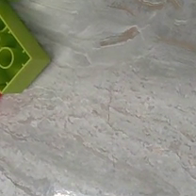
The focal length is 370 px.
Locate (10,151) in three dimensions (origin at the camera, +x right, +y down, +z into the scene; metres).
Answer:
(-0.059, 0.036, 0.248)

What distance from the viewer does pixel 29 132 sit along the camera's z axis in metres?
0.24

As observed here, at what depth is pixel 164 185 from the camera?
20.0 centimetres

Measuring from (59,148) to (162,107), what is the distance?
71 mm

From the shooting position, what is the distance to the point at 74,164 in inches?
8.89

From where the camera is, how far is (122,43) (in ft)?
0.69

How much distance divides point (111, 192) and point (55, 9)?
0.381 feet

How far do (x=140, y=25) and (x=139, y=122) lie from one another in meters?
0.05

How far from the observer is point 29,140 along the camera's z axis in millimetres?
240

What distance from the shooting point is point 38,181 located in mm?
238

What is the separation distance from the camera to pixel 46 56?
8.79 inches

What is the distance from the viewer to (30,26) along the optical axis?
0.24 m

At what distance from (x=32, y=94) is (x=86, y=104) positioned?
4.0cm

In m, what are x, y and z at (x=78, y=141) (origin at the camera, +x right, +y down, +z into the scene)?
(-0.012, 0.026, 0.224)

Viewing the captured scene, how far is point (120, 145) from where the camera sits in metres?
0.21

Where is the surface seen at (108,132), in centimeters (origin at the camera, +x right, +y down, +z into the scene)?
(0.6, 2.0, 21.5)

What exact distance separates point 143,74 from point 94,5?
52mm
